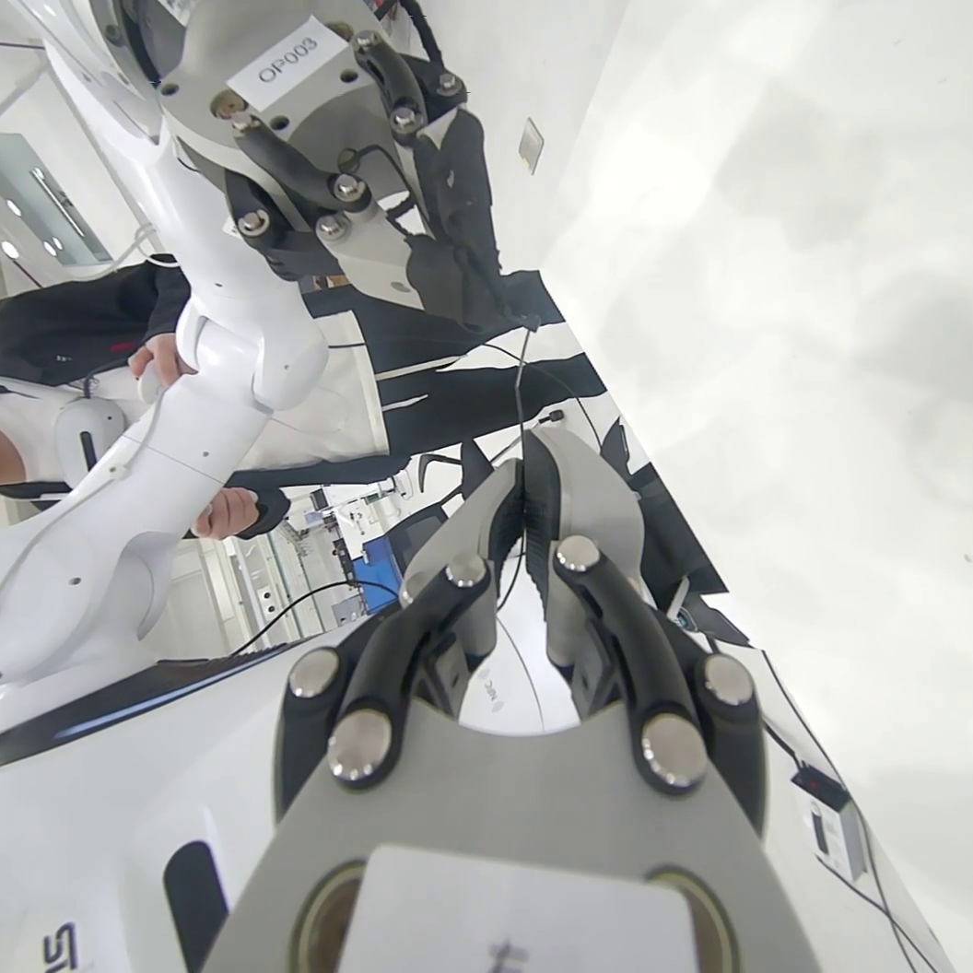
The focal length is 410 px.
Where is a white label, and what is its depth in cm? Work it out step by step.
Location: (426, 910)
Opposite edges: (356, 909), (688, 909)
Size in pixels = 688 - 356 = 332 px
True size ~ 3.5 cm
Depth = focal length * true size / size in pixels = 410 * 3.5 / 332 = 4.3 cm
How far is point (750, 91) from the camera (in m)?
0.278
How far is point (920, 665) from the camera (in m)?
0.295
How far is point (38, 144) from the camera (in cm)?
362.0
